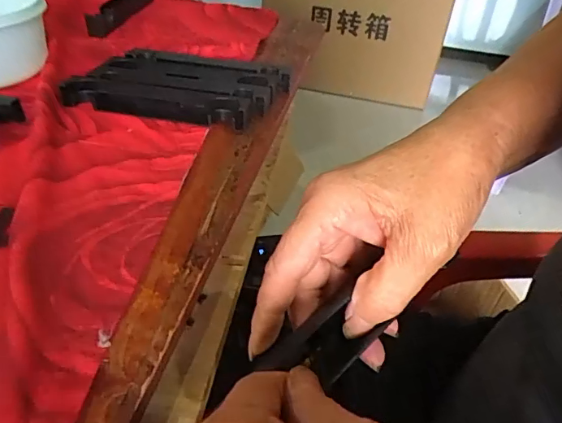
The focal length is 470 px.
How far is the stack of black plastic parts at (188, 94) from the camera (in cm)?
52.7
